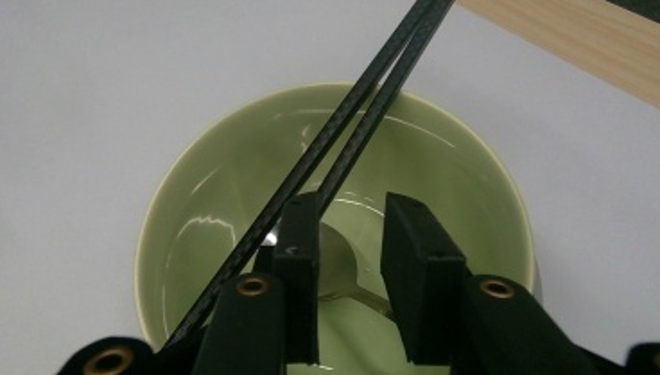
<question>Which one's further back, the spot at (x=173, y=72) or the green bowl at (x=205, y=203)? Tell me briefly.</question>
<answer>The spot at (x=173, y=72) lies farther out.</answer>
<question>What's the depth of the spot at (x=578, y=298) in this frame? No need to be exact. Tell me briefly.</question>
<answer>Maybe 174 mm.</answer>
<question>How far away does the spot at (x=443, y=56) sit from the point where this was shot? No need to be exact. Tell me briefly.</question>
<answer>About 250 mm.</answer>
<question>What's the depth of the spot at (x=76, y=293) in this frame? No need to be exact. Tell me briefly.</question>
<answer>Approximately 188 mm.</answer>
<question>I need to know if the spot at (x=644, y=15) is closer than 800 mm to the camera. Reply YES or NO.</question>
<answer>NO</answer>
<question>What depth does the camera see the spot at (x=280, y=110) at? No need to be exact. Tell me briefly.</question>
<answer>About 153 mm from the camera.</answer>
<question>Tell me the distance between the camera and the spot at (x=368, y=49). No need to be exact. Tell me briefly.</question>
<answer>258 mm or so.</answer>
